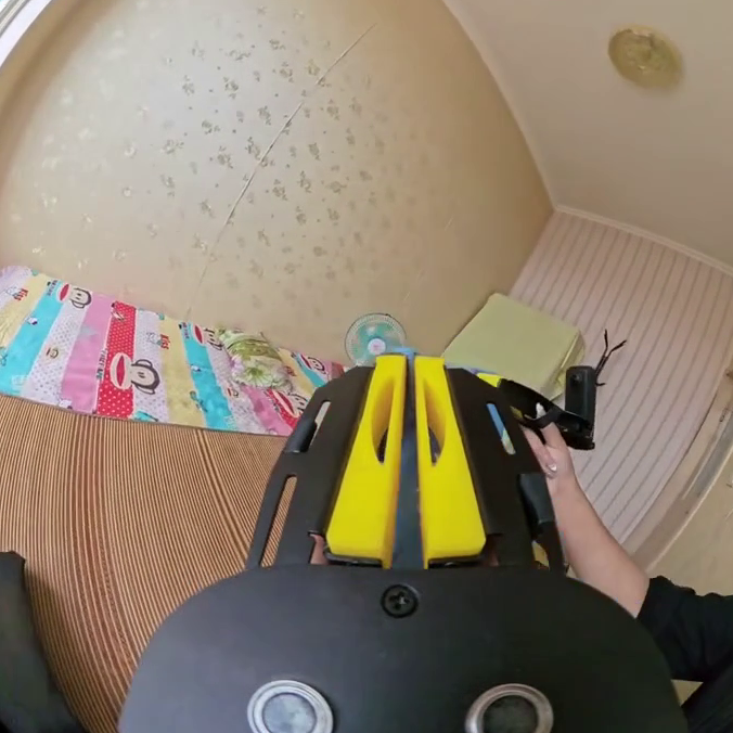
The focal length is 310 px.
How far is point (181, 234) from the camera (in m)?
1.05
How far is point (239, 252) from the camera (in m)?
1.27
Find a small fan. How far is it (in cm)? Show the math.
Pixel: (372, 336)
Edge pixels: (346, 350), (400, 324)
Span in pixels = √((400 - 346)² + (350 - 324)²) = 60 px
Real span ≈ 34.4 cm
Depth = focal length · real span / span in pixels = 310 · 34.4 / 60 = 177.7 cm
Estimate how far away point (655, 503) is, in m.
1.94
